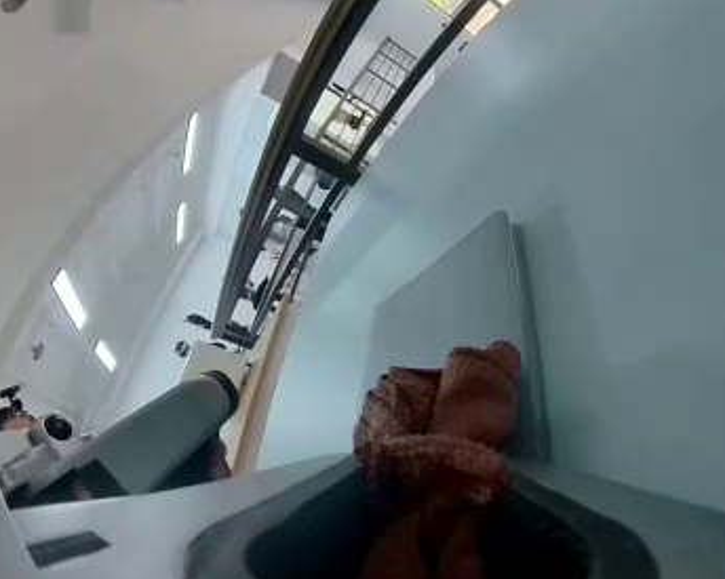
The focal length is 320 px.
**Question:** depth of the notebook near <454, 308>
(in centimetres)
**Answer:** 17.9 centimetres

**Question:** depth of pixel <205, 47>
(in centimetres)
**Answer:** 295.6 centimetres

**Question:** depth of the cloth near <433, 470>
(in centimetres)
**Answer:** 7.6 centimetres

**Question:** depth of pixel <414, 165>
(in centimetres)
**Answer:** 41.4 centimetres

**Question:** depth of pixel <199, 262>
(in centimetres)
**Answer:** 629.6 centimetres

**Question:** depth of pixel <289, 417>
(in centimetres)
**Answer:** 44.4 centimetres

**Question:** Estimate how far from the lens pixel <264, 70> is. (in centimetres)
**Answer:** 412.6 centimetres

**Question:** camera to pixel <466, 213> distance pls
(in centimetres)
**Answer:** 22.8 centimetres

